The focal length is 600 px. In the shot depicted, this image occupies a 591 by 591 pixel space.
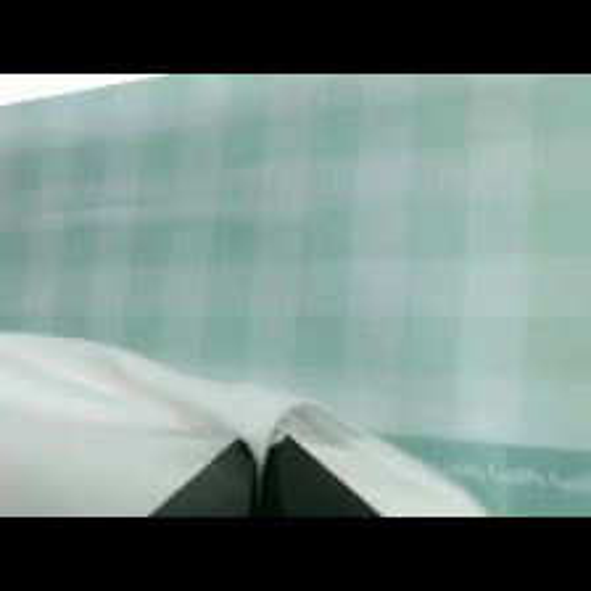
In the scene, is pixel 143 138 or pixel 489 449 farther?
pixel 143 138

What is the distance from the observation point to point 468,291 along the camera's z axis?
1.318 ft

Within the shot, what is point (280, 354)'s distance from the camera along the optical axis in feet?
1.485

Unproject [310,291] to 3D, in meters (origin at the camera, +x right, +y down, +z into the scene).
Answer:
(0.040, -0.028, 0.451)

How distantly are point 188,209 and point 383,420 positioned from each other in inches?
9.43

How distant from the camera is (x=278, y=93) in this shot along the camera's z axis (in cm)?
48.7

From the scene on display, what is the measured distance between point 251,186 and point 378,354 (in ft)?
0.572

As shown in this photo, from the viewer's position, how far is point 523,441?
37.2cm

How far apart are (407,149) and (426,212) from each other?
0.052 metres

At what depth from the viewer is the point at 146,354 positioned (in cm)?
50.4

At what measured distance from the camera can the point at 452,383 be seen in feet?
1.298

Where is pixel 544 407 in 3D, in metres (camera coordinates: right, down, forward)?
(0.176, 0.048, 0.370)

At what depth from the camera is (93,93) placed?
0.577 meters

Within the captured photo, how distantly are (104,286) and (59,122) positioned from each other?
18.2 cm

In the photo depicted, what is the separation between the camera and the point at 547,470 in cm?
36.3

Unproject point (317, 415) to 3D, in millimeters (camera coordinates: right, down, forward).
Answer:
(44, 63, 434)

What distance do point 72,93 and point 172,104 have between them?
0.403ft

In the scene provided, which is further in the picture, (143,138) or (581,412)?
(143,138)

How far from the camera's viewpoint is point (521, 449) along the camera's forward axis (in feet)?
1.219

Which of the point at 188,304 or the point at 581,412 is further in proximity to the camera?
the point at 188,304

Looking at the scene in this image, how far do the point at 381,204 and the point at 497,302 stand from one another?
0.358 feet
